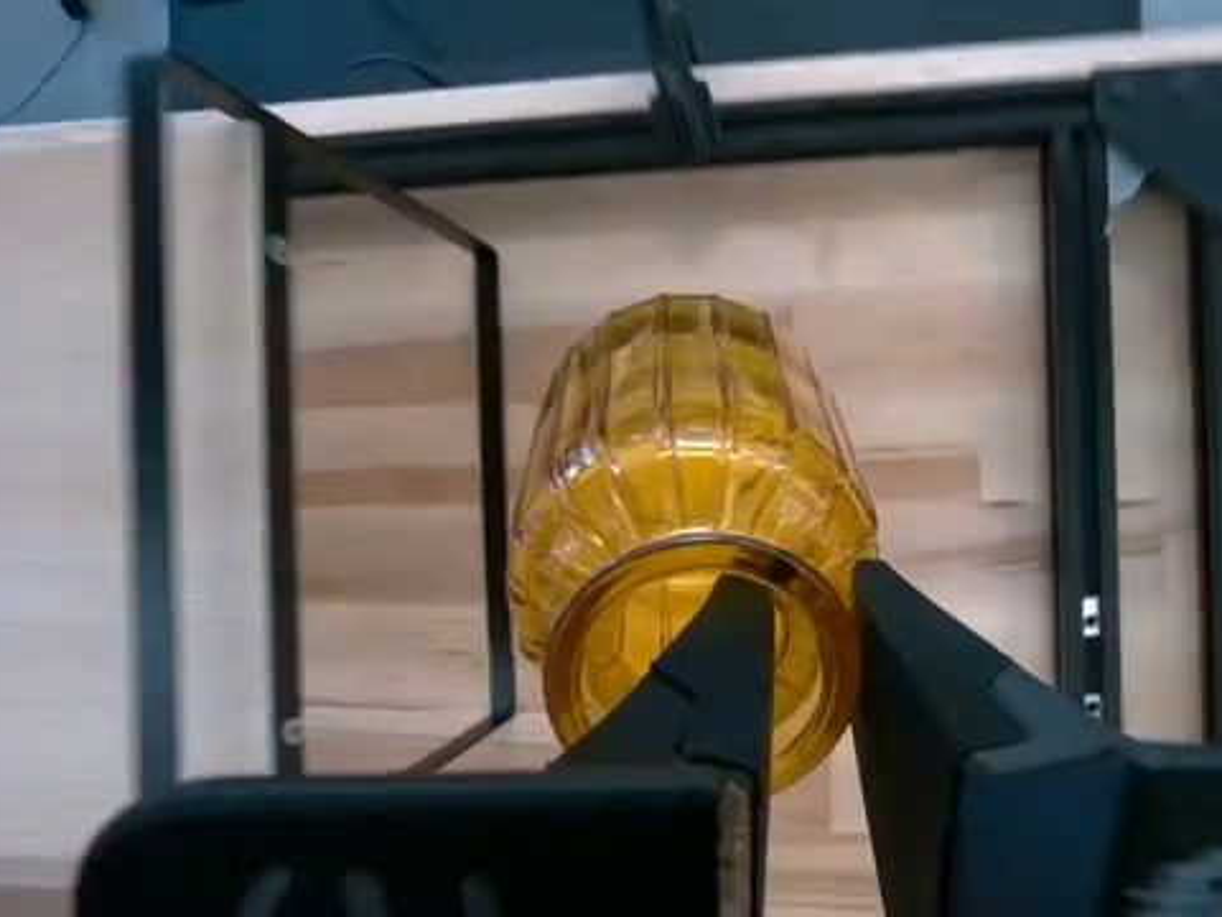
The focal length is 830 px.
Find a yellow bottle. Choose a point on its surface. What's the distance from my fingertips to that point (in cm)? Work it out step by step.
Where the fingertips would meet: at (808, 601), depth ≈ 10.9 cm
Yellow bottle: at (693, 482), depth ≈ 10.1 cm
Forward = object depth - fingertip depth = 10.1 - 10.9 = -0.8 cm
Right of the fingertips ≈ -1.5 cm
Down from the fingertips ≈ -1.6 cm
Distance = sqrt(forward^2 + right^2 + down^2) = sqrt((-0.8)^2 + (-1.5)^2 + (-1.6)^2) = 2.3 cm
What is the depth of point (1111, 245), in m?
0.325
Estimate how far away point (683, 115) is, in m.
0.327
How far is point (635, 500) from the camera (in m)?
0.102
